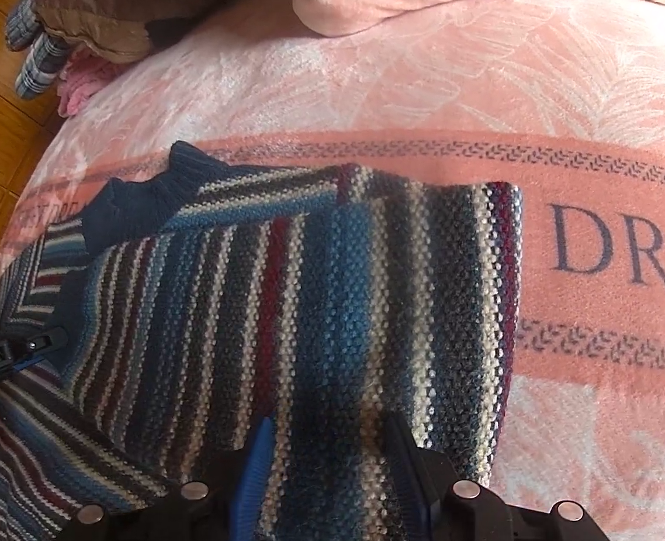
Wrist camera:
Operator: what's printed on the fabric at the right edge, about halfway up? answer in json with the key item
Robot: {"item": "large dark letters, with 'DR' visible"}
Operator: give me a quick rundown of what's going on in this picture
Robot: a striped knit garment is laid out on a soft pink cover with a leafy pattern and a band of dark lettering. dark gripper fingers with some blue on them reach in from the bottom edge. in the top left there's some more fabric and a bit of orange-brown floor.
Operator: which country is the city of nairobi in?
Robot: nairobi is in kenya.
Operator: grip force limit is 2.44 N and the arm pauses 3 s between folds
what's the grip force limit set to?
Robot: 2.44 N
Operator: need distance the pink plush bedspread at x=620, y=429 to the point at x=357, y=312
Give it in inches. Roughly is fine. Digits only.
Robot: 5
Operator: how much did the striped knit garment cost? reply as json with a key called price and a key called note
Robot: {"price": null, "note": "can't tell the price from a photo"}
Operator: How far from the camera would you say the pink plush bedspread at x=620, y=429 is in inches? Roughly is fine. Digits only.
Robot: 4
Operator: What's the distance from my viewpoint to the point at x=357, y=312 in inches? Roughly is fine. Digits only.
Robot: 6
